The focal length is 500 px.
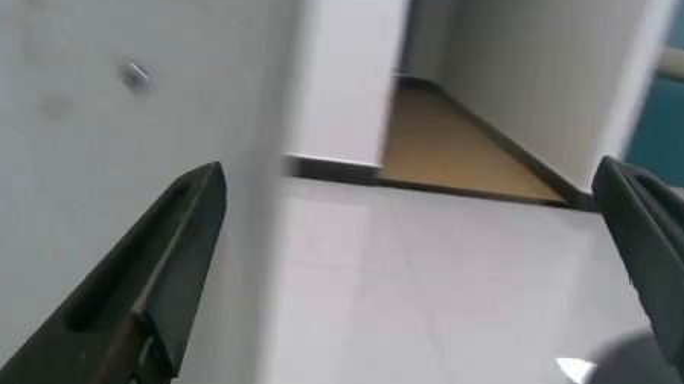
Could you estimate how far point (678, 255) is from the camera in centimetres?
8.7

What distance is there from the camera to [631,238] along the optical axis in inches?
4.07

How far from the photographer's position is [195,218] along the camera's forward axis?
0.106m

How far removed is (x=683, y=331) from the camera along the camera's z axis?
0.271 feet

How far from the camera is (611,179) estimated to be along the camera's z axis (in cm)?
11.2

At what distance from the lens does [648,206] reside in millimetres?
99

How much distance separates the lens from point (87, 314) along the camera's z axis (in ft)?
0.268

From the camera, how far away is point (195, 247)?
0.350 ft

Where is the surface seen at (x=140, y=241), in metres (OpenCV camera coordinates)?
(-0.038, 0.009, 0.096)

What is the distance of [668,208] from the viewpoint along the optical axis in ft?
0.326
